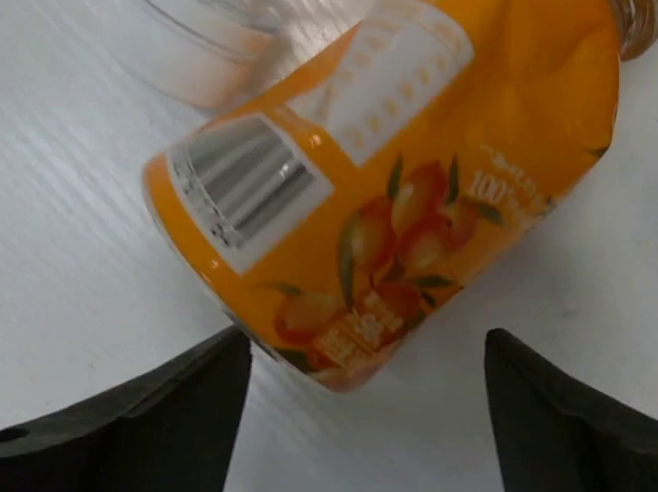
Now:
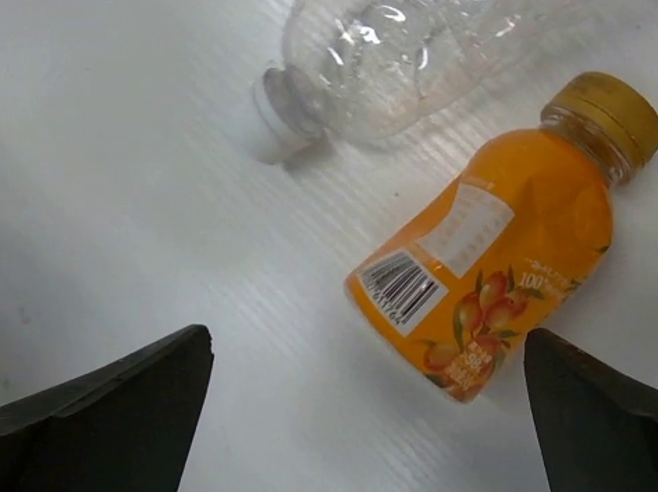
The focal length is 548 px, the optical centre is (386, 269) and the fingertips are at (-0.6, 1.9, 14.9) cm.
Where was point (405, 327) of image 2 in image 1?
[242, 255]
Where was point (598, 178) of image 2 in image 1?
[613, 22]
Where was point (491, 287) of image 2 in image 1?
[417, 190]
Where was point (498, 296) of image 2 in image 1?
[427, 211]
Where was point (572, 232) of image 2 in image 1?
[559, 112]
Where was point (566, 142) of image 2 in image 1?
out of view
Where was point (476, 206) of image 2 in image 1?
[405, 30]
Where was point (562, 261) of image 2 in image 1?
[539, 162]
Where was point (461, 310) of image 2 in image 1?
[355, 230]
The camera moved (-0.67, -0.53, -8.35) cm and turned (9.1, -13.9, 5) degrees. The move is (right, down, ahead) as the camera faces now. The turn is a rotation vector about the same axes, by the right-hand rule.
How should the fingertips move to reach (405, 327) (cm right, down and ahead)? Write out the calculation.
Match in image 1: (242, 255)
Lens distortion: small
Without the rotation = (242, 255) rotated by (-9.1, 13.9, -5) degrees = (381, 348)
Shift in x = 381 − 405 = -24 px
Pixels from centre = 381 − 386 = -5 px
Depth = (focal length × move right − pixels from centre × move ahead) ÷ shift = (548 × (-0.67) − (-5) × (-8.35)) ÷ (-24) = (-367.16 − 41.75) ÷ (-24) = -408.91 ÷ (-24) = 17.0 cm
Right of the camera = (x − centre x) × depth ÷ focal length = (405 − 386) × 17.0 ÷ 548 = 0.6 cm
Down from the camera = (y − centre y) × depth ÷ focal length = (327 − 269) × 17.0 ÷ 548 = 1.8 cm
Offset = (right, down, depth) − fingertips = (0.6, 1.8, 17.0) − (-0.6, 1.9, 14.9) = (1.2, -0.1, 2.1) cm
If I closed now, would that point be between the fingertips? maybe
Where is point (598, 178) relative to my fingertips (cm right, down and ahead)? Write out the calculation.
Match in image 1: (613, 22)
Lens distortion: small
Without the rotation = (613, 22) rotated by (-9.1, 13.9, -5) degrees = (746, 70)
Shift in x = 746 − 598 = 148 px
Pixels from centre = 746 − 386 = 360 px
Depth = (focal length × move right − pixels from centre × move ahead) ÷ shift = (548 × (-0.67) − 360 × (-8.35)) ÷ 148 = (-367.16 − (-3006)) ÷ 148 = 2638.84 ÷ 148 = 17.8 cm
Right of the camera = (x − centre x) × depth ÷ focal length = (598 − 386) × 17.8 ÷ 548 = 6.9 cm
Down from the camera = (y − centre y) × depth ÷ focal length = (178 − 269) × 17.8 ÷ 548 = -3.0 cm
Offset = (right, down, depth) − fingertips = (6.9, -3.0, 17.8) − (-0.6, 1.9, 14.9) = (7.5, -4.9, 2.9) cm
If I closed now, would that point be between the fingertips? no
